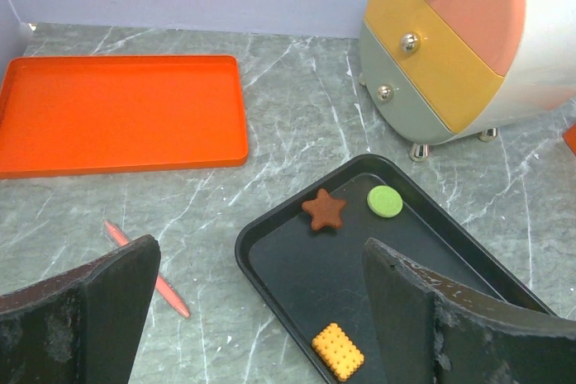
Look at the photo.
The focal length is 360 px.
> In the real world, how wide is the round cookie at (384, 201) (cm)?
4.5 cm
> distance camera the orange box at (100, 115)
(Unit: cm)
48.2 cm
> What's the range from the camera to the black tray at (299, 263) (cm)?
40.3 cm
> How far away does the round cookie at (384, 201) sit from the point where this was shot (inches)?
17.5 in
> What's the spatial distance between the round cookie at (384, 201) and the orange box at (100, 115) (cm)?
39.4 cm
